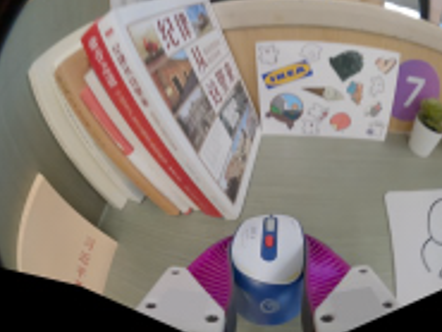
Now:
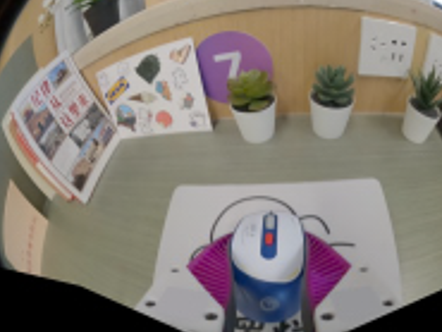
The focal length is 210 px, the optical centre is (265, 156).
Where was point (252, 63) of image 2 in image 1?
[429, 92]
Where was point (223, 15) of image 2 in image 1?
[425, 47]
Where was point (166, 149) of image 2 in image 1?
[345, 154]
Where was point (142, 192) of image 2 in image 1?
[342, 201]
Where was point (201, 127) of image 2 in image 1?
[376, 137]
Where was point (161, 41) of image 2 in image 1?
[369, 43]
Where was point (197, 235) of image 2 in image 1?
[419, 234]
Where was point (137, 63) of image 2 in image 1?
[335, 53]
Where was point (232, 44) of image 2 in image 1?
[423, 72]
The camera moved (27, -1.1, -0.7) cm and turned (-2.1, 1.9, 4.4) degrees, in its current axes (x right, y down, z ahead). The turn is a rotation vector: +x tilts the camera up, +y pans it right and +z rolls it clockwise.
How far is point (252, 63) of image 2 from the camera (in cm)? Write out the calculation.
Match in image 1: (429, 92)
Lens distortion: too large to triangulate
Depth by eye ≈ 26.3 cm
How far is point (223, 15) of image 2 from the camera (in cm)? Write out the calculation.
Match in image 1: (425, 47)
Lens distortion: too large to triangulate
Depth by eye ≈ 21.3 cm
